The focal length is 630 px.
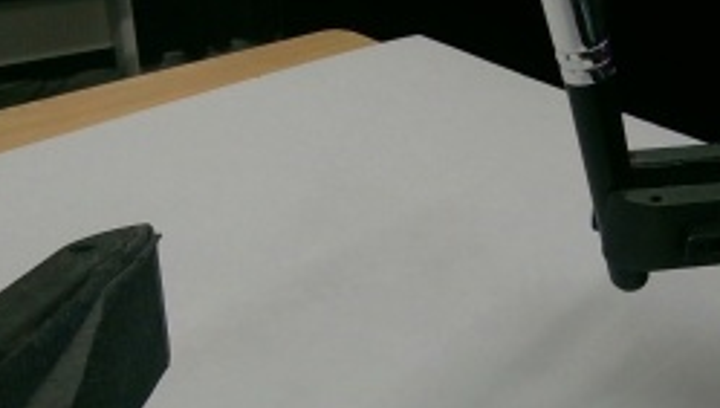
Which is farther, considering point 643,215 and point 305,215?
point 305,215

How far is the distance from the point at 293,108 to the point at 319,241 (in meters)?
0.158

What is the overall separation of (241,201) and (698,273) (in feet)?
0.811

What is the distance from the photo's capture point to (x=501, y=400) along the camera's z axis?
241 mm

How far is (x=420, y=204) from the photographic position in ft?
1.173

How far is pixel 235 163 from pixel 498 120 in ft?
0.653

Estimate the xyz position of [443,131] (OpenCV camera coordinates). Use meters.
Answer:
(0.059, -0.050, 0.437)

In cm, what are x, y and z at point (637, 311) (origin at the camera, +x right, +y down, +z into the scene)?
(13.3, 5.1, 29.1)

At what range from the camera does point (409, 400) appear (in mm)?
238

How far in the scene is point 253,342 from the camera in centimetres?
25.8

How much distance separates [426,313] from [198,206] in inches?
5.42

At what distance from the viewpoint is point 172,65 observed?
228.0cm

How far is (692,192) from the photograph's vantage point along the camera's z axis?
0.161 m

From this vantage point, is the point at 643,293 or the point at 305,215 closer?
the point at 643,293

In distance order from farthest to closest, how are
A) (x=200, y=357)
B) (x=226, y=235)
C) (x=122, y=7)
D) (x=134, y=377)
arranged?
(x=122, y=7) > (x=226, y=235) > (x=200, y=357) > (x=134, y=377)

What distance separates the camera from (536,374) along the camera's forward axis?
25.3cm

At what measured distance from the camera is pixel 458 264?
0.311 meters

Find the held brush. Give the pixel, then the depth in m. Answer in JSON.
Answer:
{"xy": [579, 50], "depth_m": 0.146}
